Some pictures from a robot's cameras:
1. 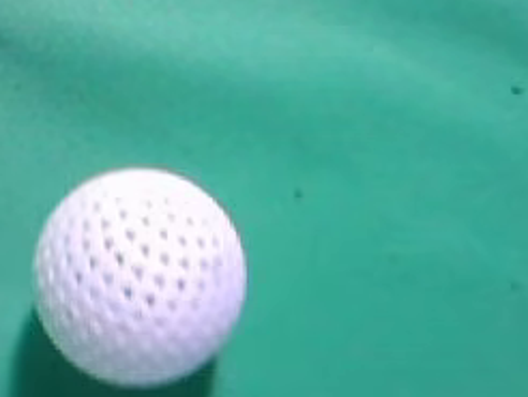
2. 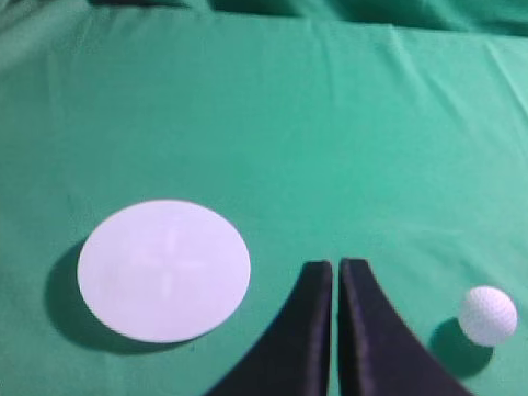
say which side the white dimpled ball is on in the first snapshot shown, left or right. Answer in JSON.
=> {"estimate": "left"}
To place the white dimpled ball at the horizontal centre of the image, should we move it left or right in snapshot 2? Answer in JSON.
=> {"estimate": "left"}
